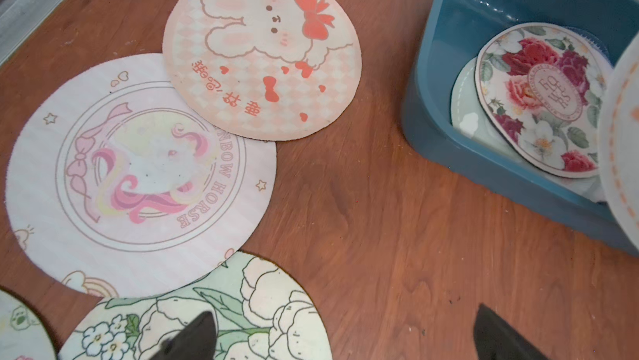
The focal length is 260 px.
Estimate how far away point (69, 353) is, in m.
0.161
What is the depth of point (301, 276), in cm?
20.2
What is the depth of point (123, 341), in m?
0.168
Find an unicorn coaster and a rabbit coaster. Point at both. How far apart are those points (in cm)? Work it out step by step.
Unicorn coaster: at (136, 171), depth ≈ 19.4 cm
Rabbit coaster: at (262, 52), depth ≈ 24.2 cm
Gap across the image ≈ 12.8 cm
Depth gap = 24.2 - 19.4 = 4.8 cm
Total distance = sqrt(gap across the image^2 + depth gap^2) = sqrt(12.8^2 + 4.8^2) = 13.7 cm
